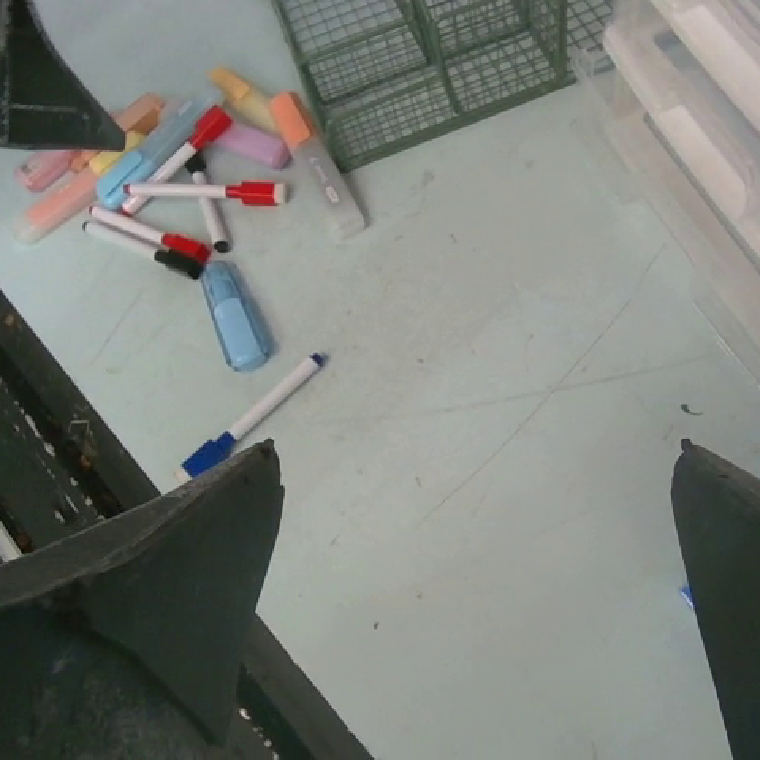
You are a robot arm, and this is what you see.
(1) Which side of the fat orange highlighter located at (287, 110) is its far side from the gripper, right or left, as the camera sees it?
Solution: Left
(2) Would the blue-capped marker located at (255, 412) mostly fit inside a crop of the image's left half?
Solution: Yes
